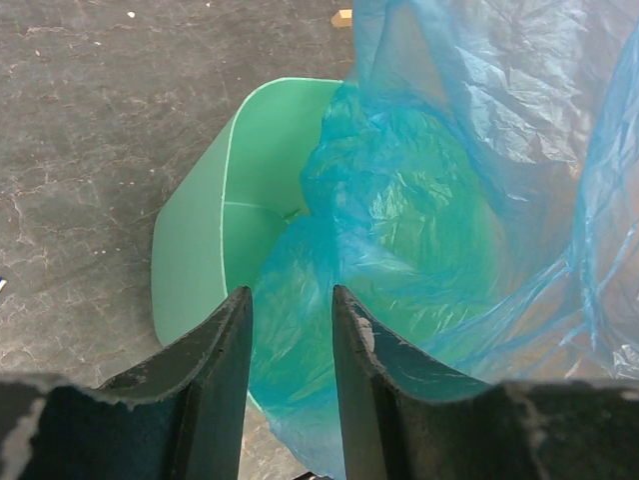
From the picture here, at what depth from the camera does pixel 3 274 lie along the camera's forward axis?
1.216 ft

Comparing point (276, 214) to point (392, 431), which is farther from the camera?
point (276, 214)

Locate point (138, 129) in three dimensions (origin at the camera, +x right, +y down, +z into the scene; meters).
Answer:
(-0.196, -0.119, 0.455)

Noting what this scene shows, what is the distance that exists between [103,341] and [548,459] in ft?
1.470

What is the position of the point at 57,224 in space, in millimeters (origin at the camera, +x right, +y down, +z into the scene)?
(-252, -15, 400)

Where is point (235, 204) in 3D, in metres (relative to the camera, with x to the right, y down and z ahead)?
(-0.099, -0.041, 0.500)

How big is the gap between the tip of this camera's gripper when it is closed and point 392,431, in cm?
9.6

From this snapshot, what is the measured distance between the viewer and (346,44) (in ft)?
2.090

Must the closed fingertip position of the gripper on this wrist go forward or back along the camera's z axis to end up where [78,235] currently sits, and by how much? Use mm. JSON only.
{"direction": "forward", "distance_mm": 260}

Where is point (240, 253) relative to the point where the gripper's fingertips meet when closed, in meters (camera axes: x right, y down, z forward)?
(-0.082, -0.003, 0.347)

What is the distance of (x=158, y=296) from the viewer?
39.4 cm

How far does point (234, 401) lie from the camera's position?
0.100 meters

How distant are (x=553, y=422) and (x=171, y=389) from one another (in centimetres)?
5.4

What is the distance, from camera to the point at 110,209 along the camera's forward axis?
42.8 cm

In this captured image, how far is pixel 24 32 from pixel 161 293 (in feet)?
0.966

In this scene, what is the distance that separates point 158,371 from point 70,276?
0.386m

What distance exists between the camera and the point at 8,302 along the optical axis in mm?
370

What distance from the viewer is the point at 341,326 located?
0.374ft

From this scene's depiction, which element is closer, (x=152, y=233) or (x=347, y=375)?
(x=347, y=375)

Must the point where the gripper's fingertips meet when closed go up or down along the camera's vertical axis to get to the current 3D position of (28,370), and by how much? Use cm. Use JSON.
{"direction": "down", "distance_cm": 9.8}

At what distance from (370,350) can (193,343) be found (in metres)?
0.038

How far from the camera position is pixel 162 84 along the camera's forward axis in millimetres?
476

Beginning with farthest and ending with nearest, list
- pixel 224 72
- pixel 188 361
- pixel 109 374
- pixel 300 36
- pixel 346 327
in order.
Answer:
1. pixel 300 36
2. pixel 224 72
3. pixel 109 374
4. pixel 346 327
5. pixel 188 361

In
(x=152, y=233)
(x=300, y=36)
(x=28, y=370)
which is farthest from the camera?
(x=300, y=36)

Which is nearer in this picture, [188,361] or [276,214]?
[188,361]

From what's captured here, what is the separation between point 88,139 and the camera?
0.426m

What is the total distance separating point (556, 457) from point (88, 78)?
51.2 centimetres
